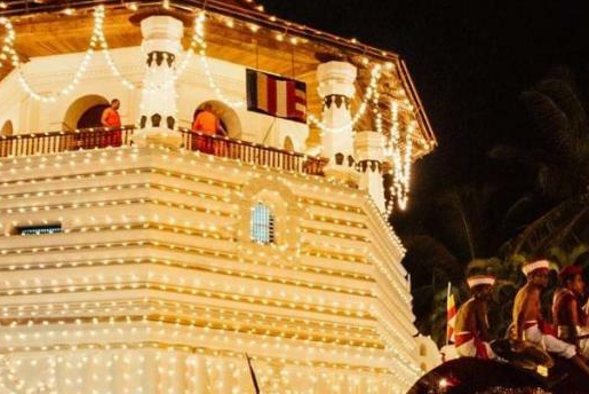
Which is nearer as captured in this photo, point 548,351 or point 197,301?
point 548,351

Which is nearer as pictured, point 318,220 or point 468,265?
point 318,220

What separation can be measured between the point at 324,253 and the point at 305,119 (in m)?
2.25

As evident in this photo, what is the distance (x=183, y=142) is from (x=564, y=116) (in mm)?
11526

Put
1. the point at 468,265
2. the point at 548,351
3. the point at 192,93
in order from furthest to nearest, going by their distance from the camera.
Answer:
the point at 468,265, the point at 192,93, the point at 548,351

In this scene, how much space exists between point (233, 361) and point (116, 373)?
167 cm

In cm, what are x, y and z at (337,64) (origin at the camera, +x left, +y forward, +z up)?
(-73, 2048, 217)

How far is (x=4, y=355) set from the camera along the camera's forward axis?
17.7m

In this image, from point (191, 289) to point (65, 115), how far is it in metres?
4.87

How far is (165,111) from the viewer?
19.1 meters

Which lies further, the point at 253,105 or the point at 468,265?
the point at 468,265

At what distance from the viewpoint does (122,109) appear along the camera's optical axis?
68.1ft

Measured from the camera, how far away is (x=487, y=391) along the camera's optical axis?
8116mm

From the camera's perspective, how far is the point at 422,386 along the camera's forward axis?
8.31 meters

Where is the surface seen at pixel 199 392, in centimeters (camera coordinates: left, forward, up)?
(132, 1736, -273)

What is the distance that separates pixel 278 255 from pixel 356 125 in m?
5.47

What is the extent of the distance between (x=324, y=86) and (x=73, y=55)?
434 centimetres

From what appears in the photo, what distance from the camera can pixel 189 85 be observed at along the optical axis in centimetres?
2133

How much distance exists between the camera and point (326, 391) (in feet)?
60.0

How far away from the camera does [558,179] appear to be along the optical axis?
28.1 metres

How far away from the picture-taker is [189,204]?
1853 centimetres

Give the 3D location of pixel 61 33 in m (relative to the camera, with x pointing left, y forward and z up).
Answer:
(3.71, 20.66, 2.60)

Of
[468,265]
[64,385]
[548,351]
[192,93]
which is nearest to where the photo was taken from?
[548,351]
